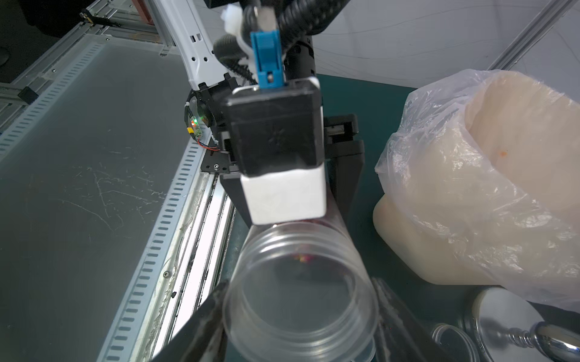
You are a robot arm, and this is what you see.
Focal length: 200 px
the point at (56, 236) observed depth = 356 millimeters
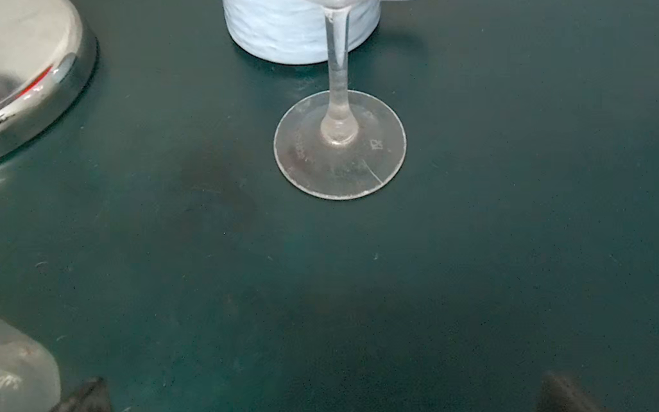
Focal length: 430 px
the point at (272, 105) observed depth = 252 millimeters
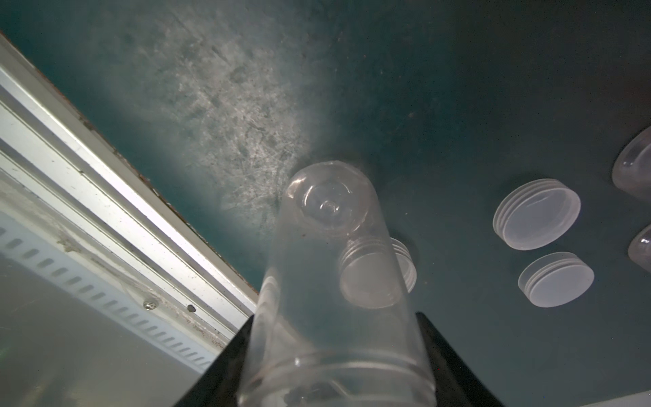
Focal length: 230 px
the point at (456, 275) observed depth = 215 millimeters
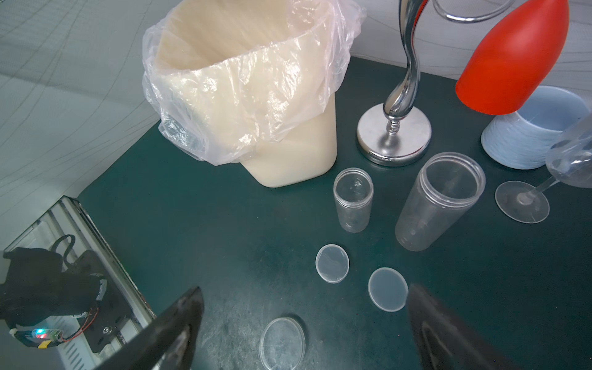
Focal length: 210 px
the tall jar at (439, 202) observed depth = 212 millimeters
